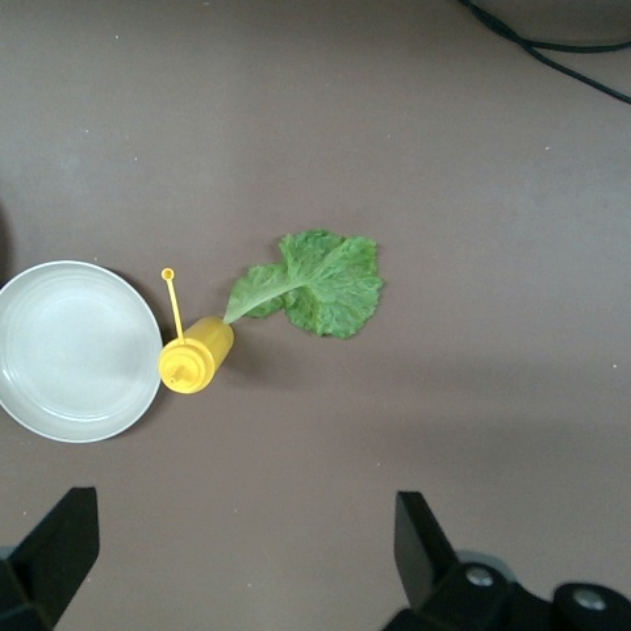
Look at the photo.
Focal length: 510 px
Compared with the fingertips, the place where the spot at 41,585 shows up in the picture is lower.
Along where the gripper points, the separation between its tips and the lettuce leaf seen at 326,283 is 0.378 m.
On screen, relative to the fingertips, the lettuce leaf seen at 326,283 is higher.
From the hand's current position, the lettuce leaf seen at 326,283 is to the right.
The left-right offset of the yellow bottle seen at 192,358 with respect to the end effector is 0.061 m left.
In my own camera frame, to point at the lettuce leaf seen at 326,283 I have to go up.
